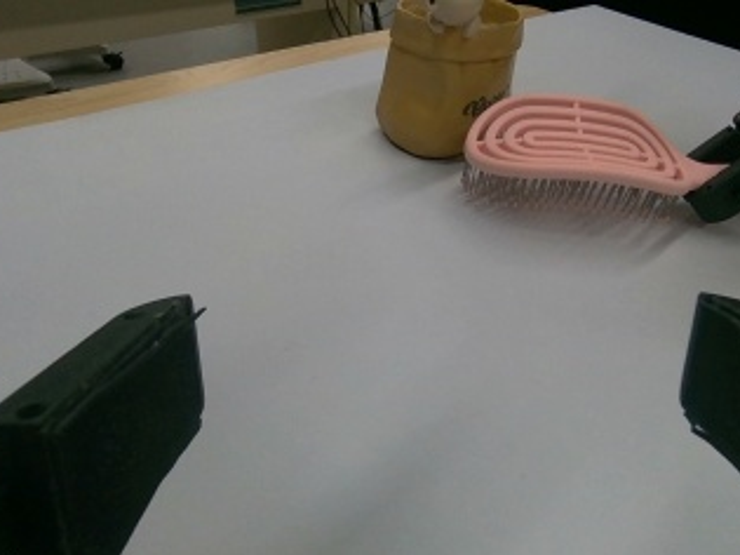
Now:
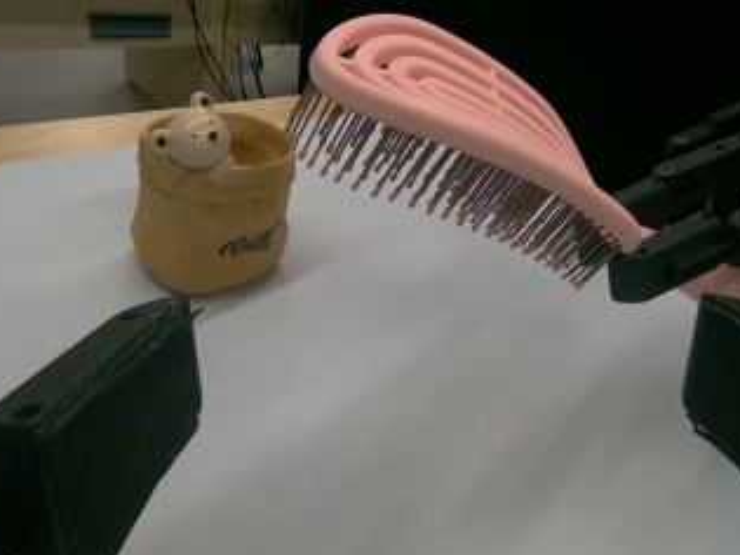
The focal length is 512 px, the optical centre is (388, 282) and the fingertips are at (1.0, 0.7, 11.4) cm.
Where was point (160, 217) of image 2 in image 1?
[412, 83]
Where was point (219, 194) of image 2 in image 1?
[469, 52]
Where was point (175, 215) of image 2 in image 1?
[427, 77]
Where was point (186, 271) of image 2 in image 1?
[434, 133]
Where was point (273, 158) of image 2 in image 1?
[510, 19]
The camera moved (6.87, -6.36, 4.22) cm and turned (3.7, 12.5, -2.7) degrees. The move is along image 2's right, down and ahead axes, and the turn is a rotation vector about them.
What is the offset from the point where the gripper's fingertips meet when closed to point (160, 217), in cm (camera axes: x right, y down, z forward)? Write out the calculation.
In image 1: (412, 83)
Lens distortion: small
Corrected for the turn = (412, 83) rotated by (-3.7, -12.5, 2.7) degrees = (309, 117)
Disparity in x = 309 - 160 = 149 px
Pixels from centre = 309 - 388 = -79 px
Depth = (focal length · move right - pixels from centre · move ahead) / disparity = (512 · 6.87 - (-79) · 4.22) / 149 = (3517.44 - (-333.38)) / 149 = 3850.82 / 149 = 25.8 cm
Right of the camera = (x - centre x) · depth / focal length = (160 - 388) · 25.8 / 512 = -11.5 cm
Down from the camera = (y - centre y) · depth / focal length = (217 - 282) · 25.8 / 512 = -3.3 cm
Offset = (right, down, depth) - fingertips = (-11.5, -3.3, 25.8) - (1.0, 0.7, 11.4) = (-12.5, -4.0, 14.4) cm
Is that point where the fingertips would close? no
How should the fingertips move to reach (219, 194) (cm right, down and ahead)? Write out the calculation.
In image 1: (469, 52)
Lens distortion: small
Corrected for the turn = (469, 52) rotated by (-3.7, -12.5, 2.7) degrees = (366, 95)
Disparity in x = 366 - 219 = 147 px
Pixels from centre = 366 - 388 = -22 px
Depth = (focal length · move right - pixels from centre · move ahead) / disparity = (512 · 6.87 - (-22) · 4.22) / 147 = (3517.44 - (-92.84)) / 147 = 3610.28 / 147 = 24.6 cm
Right of the camera = (x - centre x) · depth / focal length = (219 - 388) · 24.6 / 512 = -8.1 cm
Down from the camera = (y - centre y) · depth / focal length = (194 - 282) · 24.6 / 512 = -4.2 cm
Offset = (right, down, depth) - fingertips = (-8.1, -4.2, 24.6) - (1.0, 0.7, 11.4) = (-9.1, -4.9, 13.2) cm
Is that point where the fingertips would close? no
